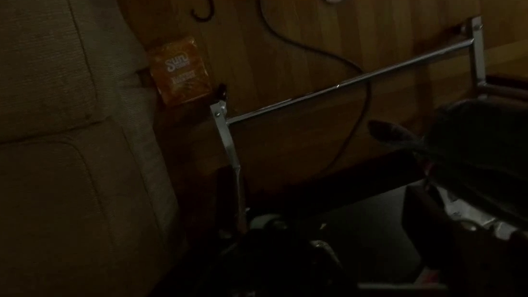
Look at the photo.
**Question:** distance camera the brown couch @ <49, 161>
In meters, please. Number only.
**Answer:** 0.507

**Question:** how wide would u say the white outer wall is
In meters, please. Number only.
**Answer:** Not in frame.

